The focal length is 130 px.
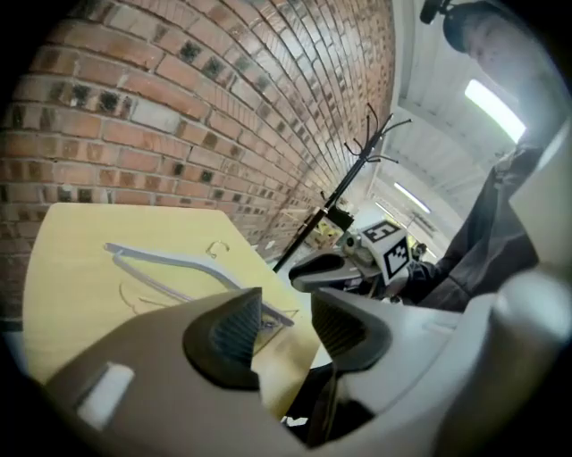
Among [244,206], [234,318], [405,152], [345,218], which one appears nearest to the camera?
[234,318]

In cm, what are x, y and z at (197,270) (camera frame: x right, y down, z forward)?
(-21.0, 10.5, 27.2)

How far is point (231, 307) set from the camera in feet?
0.210

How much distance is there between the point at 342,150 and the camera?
0.969 metres

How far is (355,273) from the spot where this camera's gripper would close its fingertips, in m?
0.110

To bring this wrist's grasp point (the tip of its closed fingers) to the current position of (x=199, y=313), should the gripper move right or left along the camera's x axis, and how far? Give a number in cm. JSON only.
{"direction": "left", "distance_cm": 4.9}

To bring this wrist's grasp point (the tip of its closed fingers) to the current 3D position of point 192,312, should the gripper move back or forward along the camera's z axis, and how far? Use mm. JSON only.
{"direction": "back", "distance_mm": 61}

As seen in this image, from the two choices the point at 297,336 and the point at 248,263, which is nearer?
the point at 297,336

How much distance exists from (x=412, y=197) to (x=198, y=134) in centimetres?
419.2

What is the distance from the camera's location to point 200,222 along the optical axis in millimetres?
407

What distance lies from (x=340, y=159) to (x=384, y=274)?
45.04 inches

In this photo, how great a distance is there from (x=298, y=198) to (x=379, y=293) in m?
0.898

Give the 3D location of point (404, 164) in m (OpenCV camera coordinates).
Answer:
(2.584, -1.349, 2.287)

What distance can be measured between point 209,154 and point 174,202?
19.5 cm

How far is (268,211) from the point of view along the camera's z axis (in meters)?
0.836

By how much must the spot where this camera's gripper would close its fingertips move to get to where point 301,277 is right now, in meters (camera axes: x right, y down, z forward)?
(0.012, 0.022, 0.076)

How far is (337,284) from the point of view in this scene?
17.4 cm

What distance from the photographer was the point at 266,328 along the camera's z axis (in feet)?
0.827

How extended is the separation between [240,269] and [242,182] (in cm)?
35.7

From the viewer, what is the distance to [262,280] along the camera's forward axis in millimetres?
375

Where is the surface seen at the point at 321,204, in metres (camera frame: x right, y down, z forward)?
(0.392, -0.240, 1.543)

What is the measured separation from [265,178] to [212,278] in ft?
1.626

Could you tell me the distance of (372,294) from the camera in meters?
0.176

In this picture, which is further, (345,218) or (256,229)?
(345,218)

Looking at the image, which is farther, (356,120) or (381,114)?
(381,114)

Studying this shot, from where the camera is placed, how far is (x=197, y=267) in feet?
0.903

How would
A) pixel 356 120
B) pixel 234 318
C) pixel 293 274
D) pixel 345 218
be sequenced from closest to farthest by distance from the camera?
pixel 234 318
pixel 293 274
pixel 356 120
pixel 345 218
